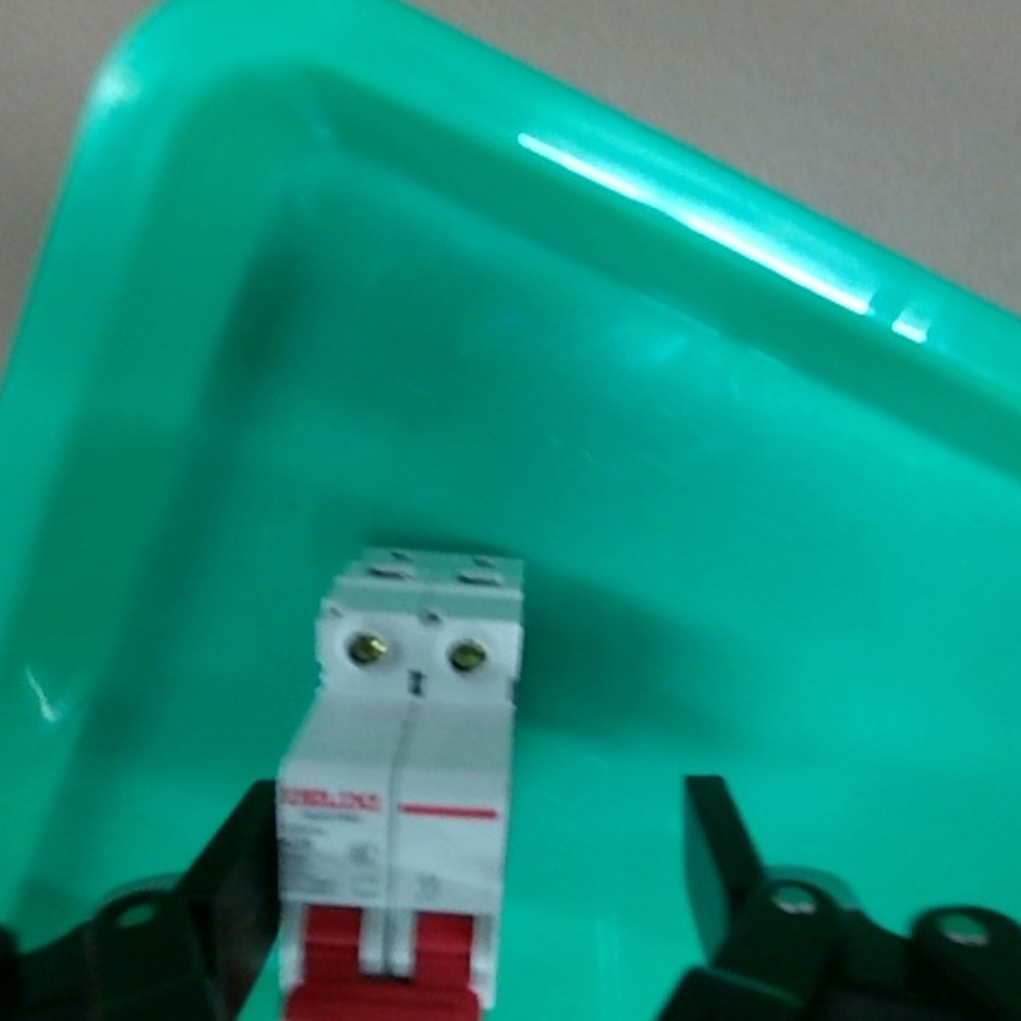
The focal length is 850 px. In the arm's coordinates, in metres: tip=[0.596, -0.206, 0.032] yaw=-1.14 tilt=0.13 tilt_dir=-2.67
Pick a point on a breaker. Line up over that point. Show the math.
Breaker: pixel (401, 801)
Going straight down, the gripper lands at: (489, 807)
Offset right in the image ≈ -0.012 m
Offset up in the image ≈ 0.022 m
Image right, in the arm's axes = (cos(yaw), sin(yaw)) = (cos(-1.14), sin(-1.14)) = (0.418, -0.909)
Image up, in the arm's axes = (-sin(yaw), cos(yaw)) = (0.909, 0.418)
Move = offset right * image right + offset up * image up = -0.012 * (0.418, -0.909) + 0.022 * (0.909, 0.418) = (0.015, 0.020) m
Target = tip + move = (0.596, -0.206) + (0.015, 0.020) = (0.611, -0.186) m
Distance to move = sqrt(0.015^2 + 0.020^2) = 0.025 m
Already lined up (within 0.02 m)? 0.025 >= 0.02, so no
